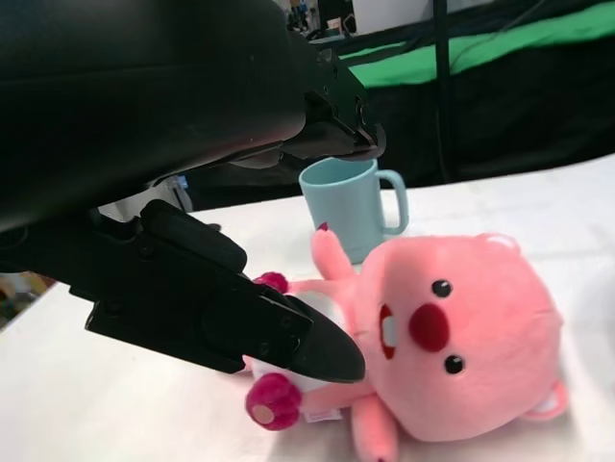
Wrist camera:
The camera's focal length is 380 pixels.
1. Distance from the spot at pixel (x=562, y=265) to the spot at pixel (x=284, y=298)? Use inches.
12.5 in.
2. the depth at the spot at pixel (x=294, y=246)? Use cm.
47.4 cm.
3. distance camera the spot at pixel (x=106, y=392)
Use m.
0.334 m.
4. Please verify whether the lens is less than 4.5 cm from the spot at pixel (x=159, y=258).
Nope.
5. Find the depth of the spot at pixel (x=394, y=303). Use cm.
20.6 cm.
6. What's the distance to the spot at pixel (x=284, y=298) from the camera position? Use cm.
11.2 cm.
